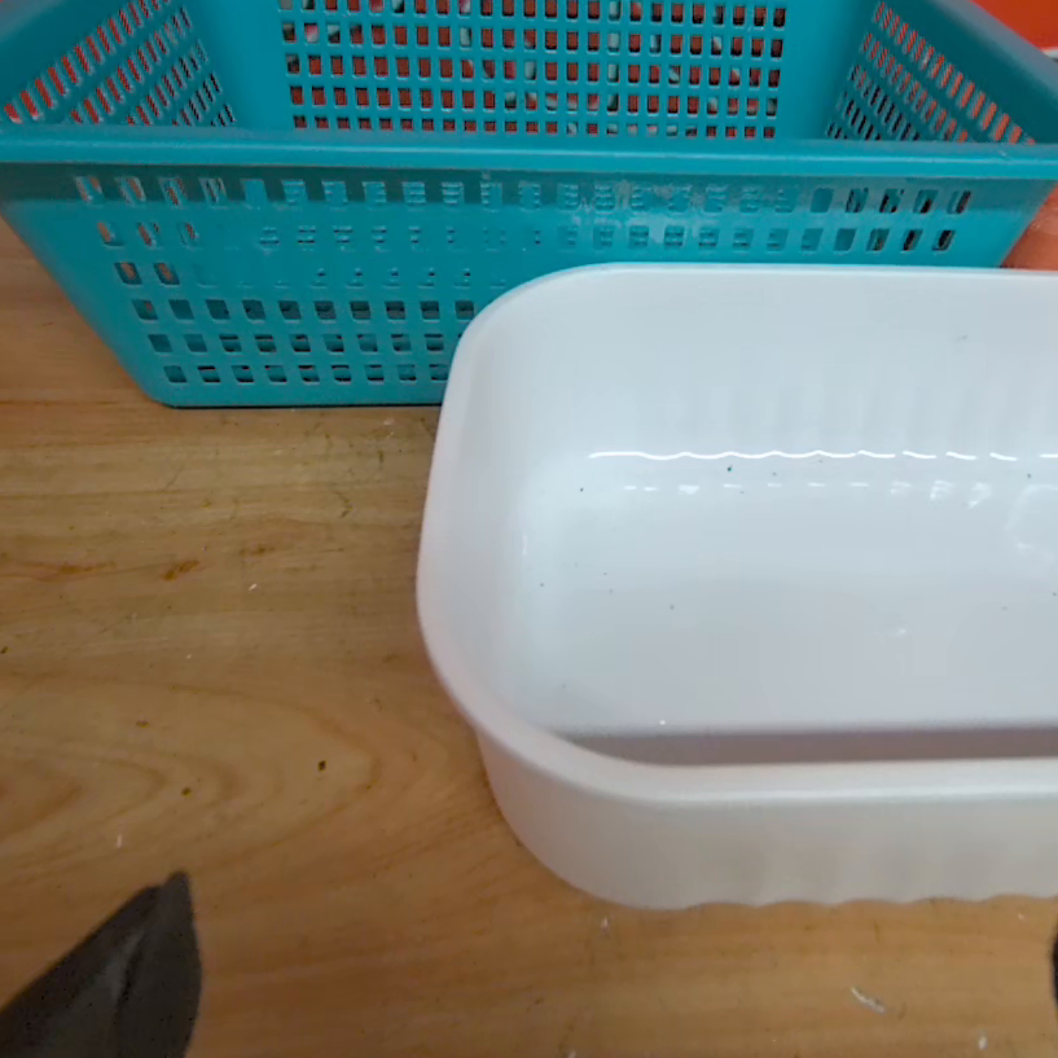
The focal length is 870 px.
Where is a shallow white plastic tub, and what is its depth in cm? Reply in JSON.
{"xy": [921, 579], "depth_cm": 25.8}
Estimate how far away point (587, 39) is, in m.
0.43
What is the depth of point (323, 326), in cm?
27.2
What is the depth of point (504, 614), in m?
0.23
